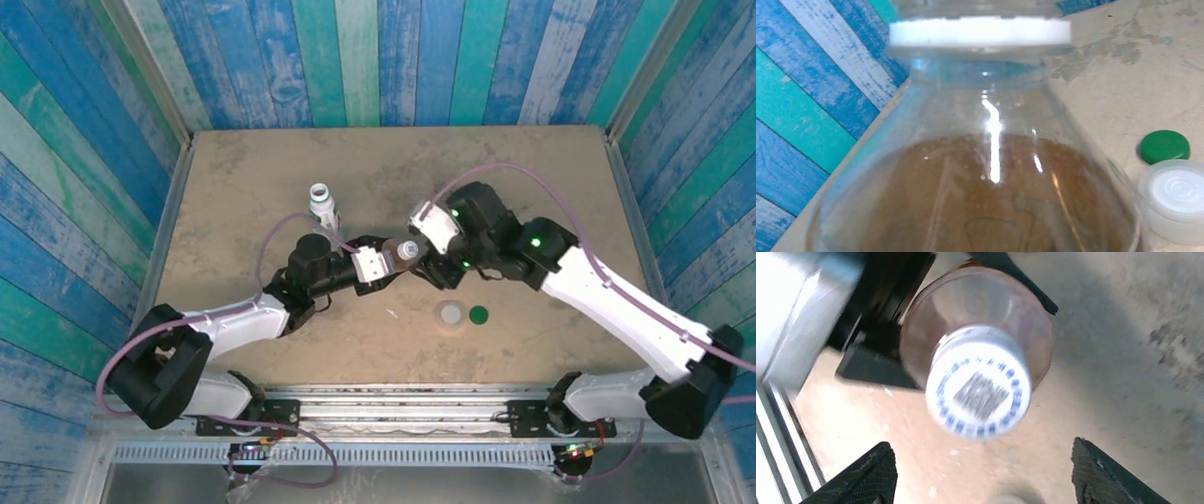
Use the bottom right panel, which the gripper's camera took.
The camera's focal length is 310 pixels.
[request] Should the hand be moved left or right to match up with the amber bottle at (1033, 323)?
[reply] Right
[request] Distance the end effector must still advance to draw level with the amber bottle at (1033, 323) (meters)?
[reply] About 0.044 meters
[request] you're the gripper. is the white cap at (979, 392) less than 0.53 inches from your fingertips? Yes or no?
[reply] No
